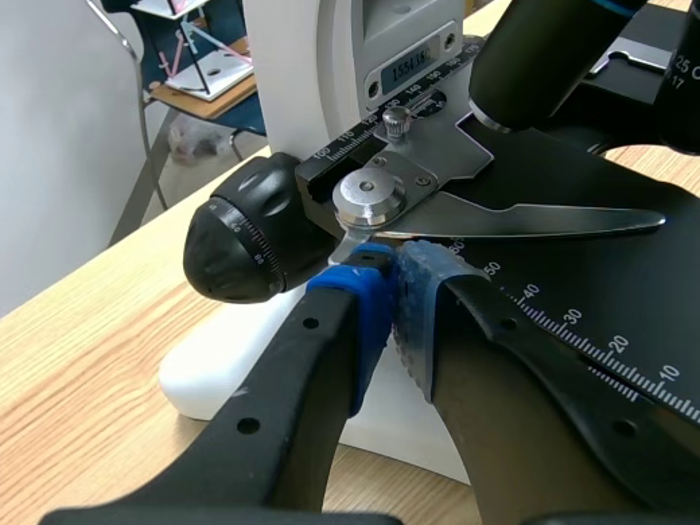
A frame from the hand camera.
Q: I want to know how far the spot at pixel [576, 150] is from the camera. In centimetres, please.
A: 13.9 centimetres
Q: Depth to the spot at pixel [350, 14], please. In centimetres, please.
A: 15.2 centimetres
Q: What's the depth of the spot at pixel [265, 229] in this frame in centimetres?
A: 19.6 centimetres
Q: Quick one: the spot at pixel [190, 177] nearer the lens than the spot at pixel [10, 109]? Return a boolean.
A: false
Q: What is the distance between the camera and the spot at pixel [15, 158] in centimetres?
A: 112.6 centimetres
Q: Give me the depth of the spot at pixel [580, 432]. In centimetres, please.
A: 6.6 centimetres
